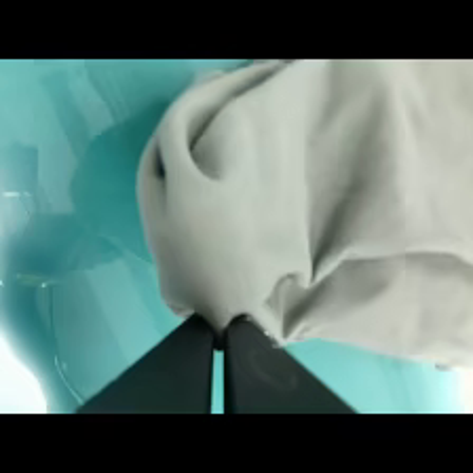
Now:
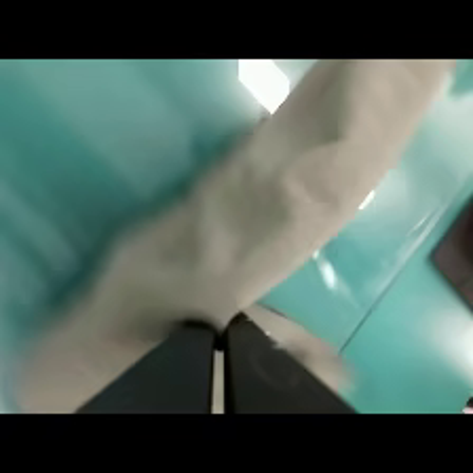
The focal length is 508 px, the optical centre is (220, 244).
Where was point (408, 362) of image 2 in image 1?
out of view
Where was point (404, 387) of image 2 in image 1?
out of view
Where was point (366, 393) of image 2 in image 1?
out of view
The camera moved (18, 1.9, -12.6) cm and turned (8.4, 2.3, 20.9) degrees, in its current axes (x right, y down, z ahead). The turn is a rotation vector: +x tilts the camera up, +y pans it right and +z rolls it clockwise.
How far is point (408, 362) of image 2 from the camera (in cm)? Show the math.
Match in image 1: out of view, so can't triangulate
Depth: about 60.4 cm
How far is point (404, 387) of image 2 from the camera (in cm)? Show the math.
Match in image 1: out of view, so can't triangulate
Depth: about 59.4 cm
